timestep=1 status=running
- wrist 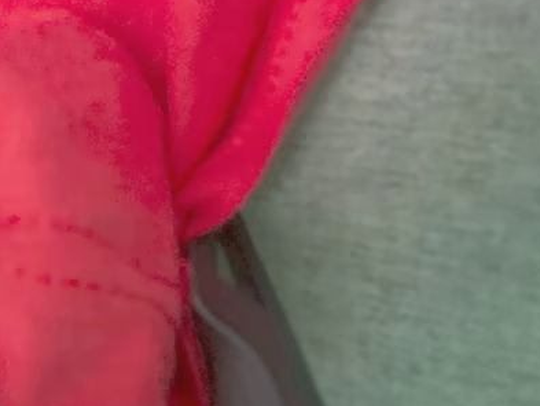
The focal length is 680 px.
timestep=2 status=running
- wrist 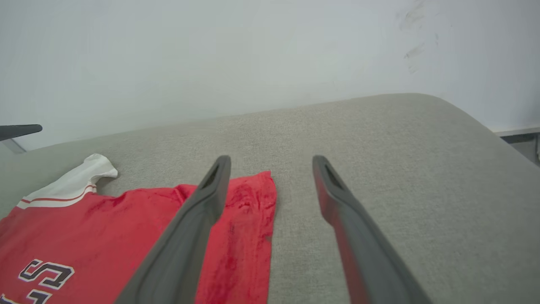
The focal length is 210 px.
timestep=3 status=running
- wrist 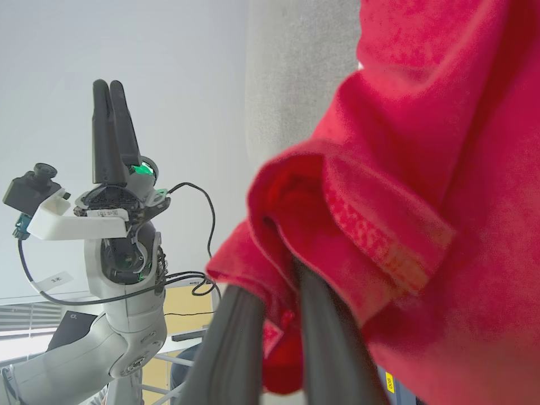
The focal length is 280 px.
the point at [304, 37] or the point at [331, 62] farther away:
The point at [304, 37]
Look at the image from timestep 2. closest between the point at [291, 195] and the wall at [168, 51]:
The point at [291, 195]
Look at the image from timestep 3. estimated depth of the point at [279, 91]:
32.2 cm
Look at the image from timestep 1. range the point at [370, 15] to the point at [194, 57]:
2.4 cm
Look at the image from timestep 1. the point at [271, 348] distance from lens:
7.7 cm
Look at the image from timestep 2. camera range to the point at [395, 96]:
41.7 cm
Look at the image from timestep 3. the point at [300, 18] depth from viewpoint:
25.9 cm
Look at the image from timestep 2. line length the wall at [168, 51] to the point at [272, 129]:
38.0 cm
